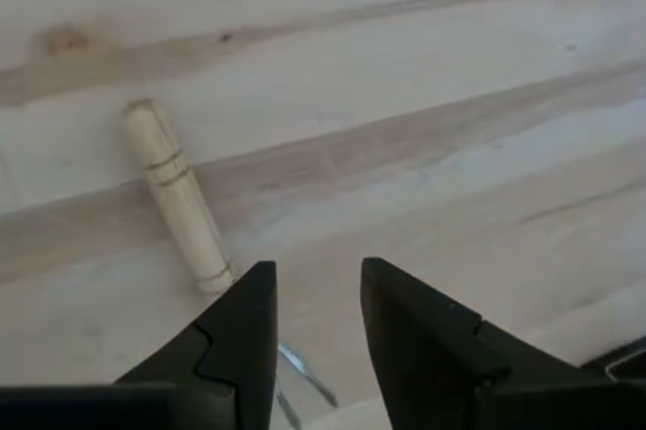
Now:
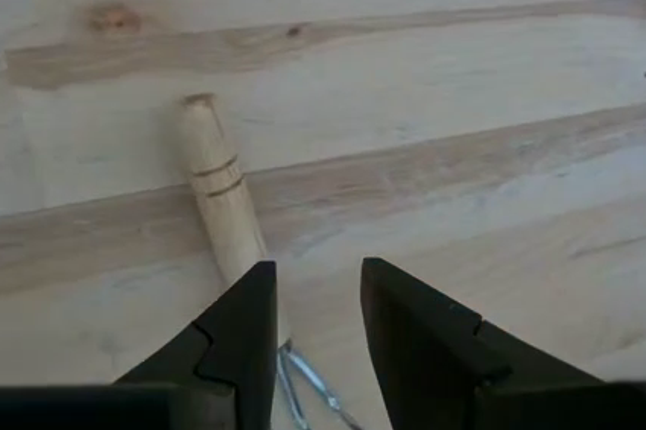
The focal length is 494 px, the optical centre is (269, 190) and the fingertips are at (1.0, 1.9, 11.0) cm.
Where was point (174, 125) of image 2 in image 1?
[122, 128]
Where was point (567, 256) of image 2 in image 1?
[515, 221]
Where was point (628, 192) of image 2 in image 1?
[568, 157]
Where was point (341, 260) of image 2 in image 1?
[293, 239]
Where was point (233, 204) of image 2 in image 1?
[181, 192]
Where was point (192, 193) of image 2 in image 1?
[147, 185]
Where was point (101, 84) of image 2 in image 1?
[59, 97]
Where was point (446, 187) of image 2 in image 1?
[388, 166]
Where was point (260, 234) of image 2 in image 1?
[211, 218]
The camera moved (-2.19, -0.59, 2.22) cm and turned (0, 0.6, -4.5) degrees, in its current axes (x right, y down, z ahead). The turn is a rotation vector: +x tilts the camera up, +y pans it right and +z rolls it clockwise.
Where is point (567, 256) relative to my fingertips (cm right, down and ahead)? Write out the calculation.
Match in image 1: (515, 221)
Lens distortion: small
Without the rotation = (515, 221) rotated by (0, -0.6, 4.5) degrees = (505, 240)
Parallax in x = 505 − 567 = -62 px
Pixels from centre = 505 − 269 = 236 px
Depth = (focal length × move right − pixels from centre × move ahead) ÷ parallax = (494 × (-2.19) − 236 × 2.22) ÷ (-62) = (-1081.86 − 523.92) ÷ (-62) = -1605.78 ÷ (-62) = 25.9 cm
Right of the camera = (x − centre x) × depth ÷ focal length = (567 − 269) × 25.9 ÷ 494 = 15.6 cm
Down from the camera = (y − centre y) × depth ÷ focal length = (256 − 190) × 25.9 ÷ 494 = 3.5 cm
Offset = (right, down, depth) − fingertips = (15.6, 3.5, 25.9) − (1.0, 1.9, 11.0) = (14.6, 1.6, 14.9) cm
Would the fingertips close on that exact spot? no
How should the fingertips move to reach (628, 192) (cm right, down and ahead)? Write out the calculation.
Match in image 1: (568, 157)
Lens distortion: small
Without the rotation = (568, 157) rotated by (0, -0.6, 4.5) degrees = (563, 180)
Parallax in x = 563 − 628 = -65 px
Pixels from centre = 563 − 269 = 294 px
Depth = (focal length × move right − pixels from centre × move ahead) ÷ parallax = (494 × (-2.19) − 294 × 2.22) ÷ (-65) = (-1081.86 − 652.68) ÷ (-65) = -1734.54 ÷ (-65) = 26.7 cm
Right of the camera ≈ 19.7 cm
Down from the camera ≈ 0.1 cm
Offset = (right, down, depth) − fingertips = (19.7, 0.1, 26.7) − (1.0, 1.9, 11.0) = (18.7, -1.8, 15.7) cm
Would the fingertips close on that exact spot? no
